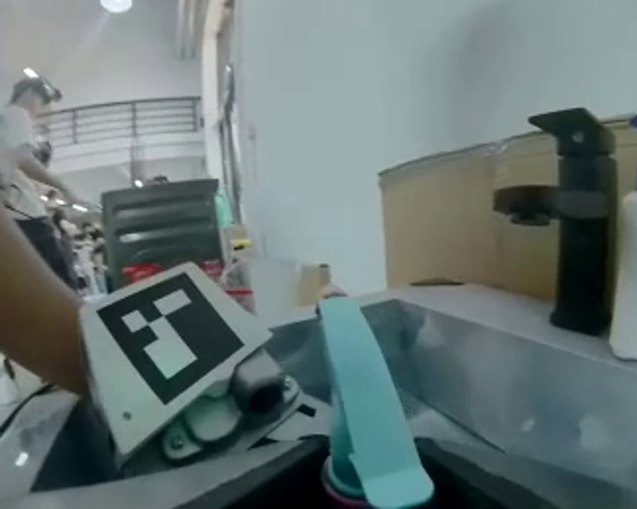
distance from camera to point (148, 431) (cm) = 10.5
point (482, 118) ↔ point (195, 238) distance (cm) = 114.5
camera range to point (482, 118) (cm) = 38.2
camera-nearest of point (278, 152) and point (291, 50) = point (291, 50)
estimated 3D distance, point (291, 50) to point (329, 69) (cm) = 35.9
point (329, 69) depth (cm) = 78.8
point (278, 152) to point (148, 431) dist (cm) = 121.5
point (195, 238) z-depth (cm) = 123.8
